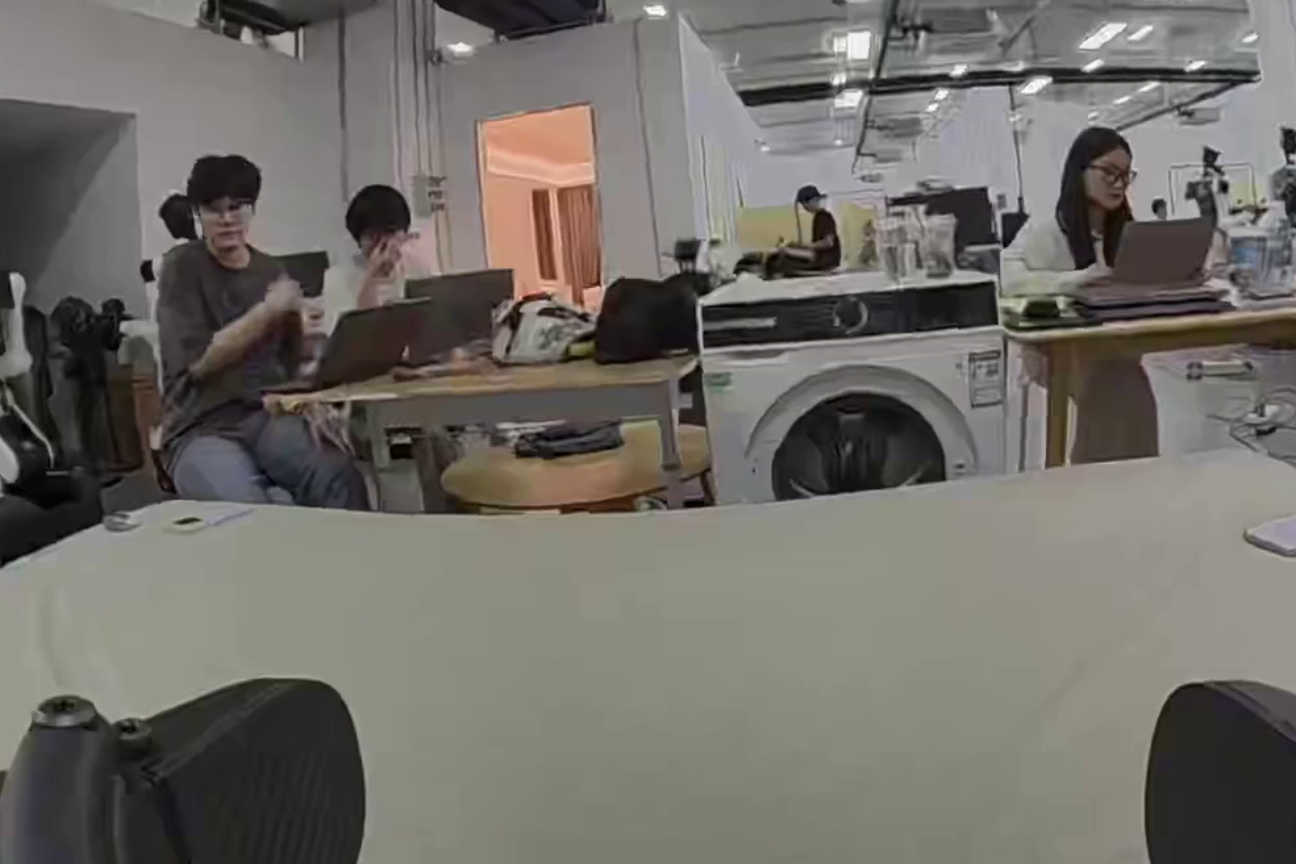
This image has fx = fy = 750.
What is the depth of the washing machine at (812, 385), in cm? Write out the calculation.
Real size ≈ 57.9 cm
Edge pixels: (705, 393), (1004, 372)
Size in the image = sqrt((1004 - 705)^2 + (393 - 372)^2) = 300 px
Depth = focal length * real size / size in the image = 750 * 57.9 / 300 = 144.8 cm
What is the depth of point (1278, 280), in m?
1.459
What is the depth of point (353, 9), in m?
5.407
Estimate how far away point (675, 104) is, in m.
6.240
